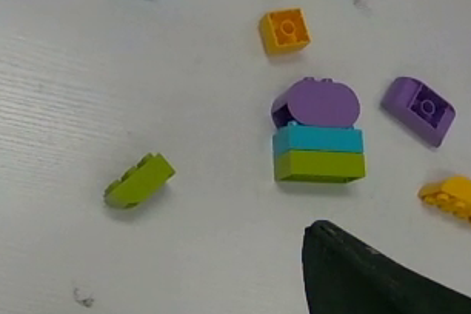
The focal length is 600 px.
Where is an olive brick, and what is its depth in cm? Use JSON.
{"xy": [139, 182], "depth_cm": 42.4}
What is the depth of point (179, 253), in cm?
45.3
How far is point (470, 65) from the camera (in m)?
0.552
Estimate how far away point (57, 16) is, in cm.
47.3
